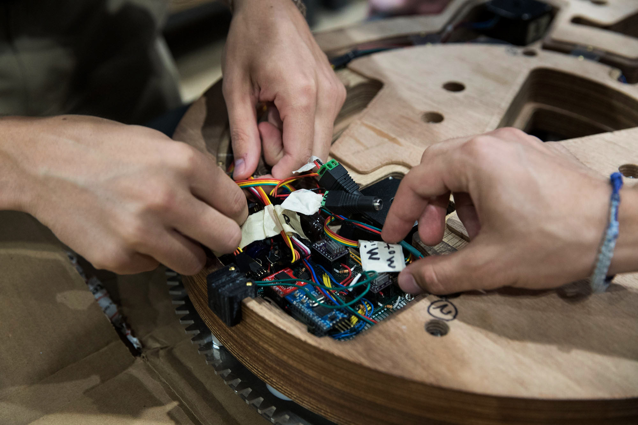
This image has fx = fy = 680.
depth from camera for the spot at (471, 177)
About 41.6 centimetres
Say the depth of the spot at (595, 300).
About 44.1 centimetres
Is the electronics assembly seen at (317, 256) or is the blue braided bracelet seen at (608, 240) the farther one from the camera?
The electronics assembly
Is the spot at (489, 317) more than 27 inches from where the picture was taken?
No
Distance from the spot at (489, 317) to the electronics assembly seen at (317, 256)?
About 12.4 centimetres
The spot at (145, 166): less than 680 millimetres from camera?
Yes
